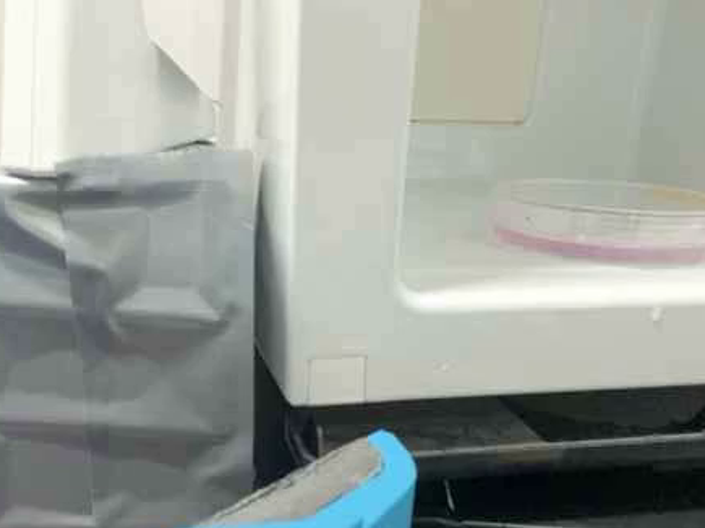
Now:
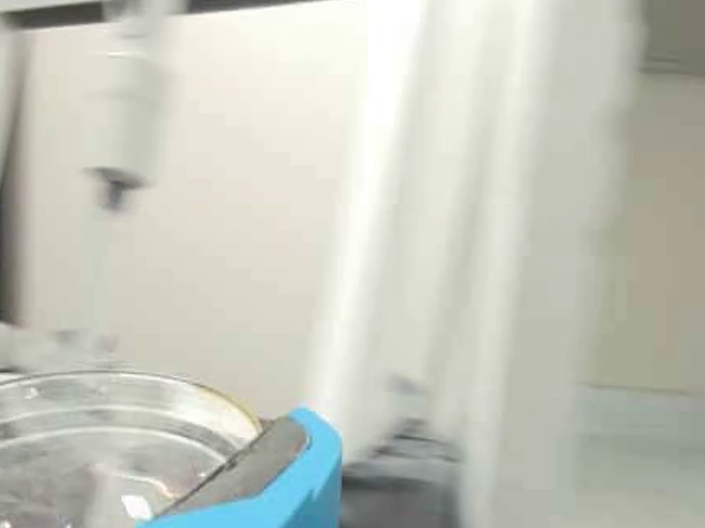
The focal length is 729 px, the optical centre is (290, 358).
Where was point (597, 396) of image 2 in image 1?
[416, 132]
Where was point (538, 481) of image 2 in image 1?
[370, 176]
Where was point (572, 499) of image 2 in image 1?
[402, 231]
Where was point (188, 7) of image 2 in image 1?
out of view
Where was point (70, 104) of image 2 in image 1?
out of view
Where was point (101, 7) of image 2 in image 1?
out of view
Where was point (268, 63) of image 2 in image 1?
out of view
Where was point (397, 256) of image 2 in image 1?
out of view
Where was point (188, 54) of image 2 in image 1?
out of view
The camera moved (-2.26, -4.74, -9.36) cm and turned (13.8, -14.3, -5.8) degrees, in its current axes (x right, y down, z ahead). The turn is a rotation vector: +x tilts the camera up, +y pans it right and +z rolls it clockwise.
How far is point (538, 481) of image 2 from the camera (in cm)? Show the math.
In image 1: (370, 176)
Lens distortion: small
With the camera's turn undone = (370, 176) rotated by (-13.8, 14.3, 5.8) degrees = (569, 369)
Disparity in y = 369 − 481 = -112 px
Pixels from centre = 369 − 358 = 11 px
Depth = (focal length × move down − pixels from centre × move ahead) / disparity = (729 × (-4.74) − 11 × (-9.36)) / (-112) = (-3455.46 − (-102.96)) / (-112) = -3352.5 / (-112) = 29.9 cm
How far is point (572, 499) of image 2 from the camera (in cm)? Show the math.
In image 1: (402, 231)
Lens distortion: small
With the camera's turn undone = (402, 231) rotated by (-13.8, 14.3, 5.8) degrees = (602, 428)
Disparity in y = 428 − 499 = -71 px
Pixels from centre = 428 − 358 = 70 px
Depth = (focal length × move down − pixels from centre × move ahead) / disparity = (729 × (-4.74) − 70 × (-9.36)) / (-71) = (-3455.46 − (-655.2)) / (-71) = -2800.26 / (-71) = 39.4 cm
